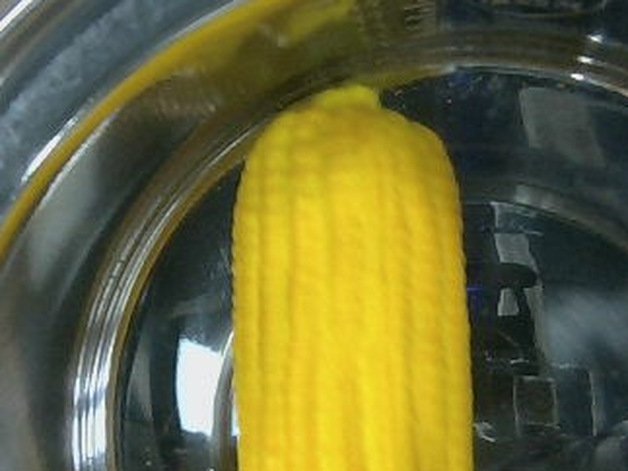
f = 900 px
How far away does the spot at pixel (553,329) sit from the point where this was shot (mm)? approx. 229 mm
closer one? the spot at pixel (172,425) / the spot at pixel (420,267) the spot at pixel (420,267)
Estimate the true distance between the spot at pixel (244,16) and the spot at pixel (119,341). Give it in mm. approx. 95 mm
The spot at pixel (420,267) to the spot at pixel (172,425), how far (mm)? approx. 96 mm
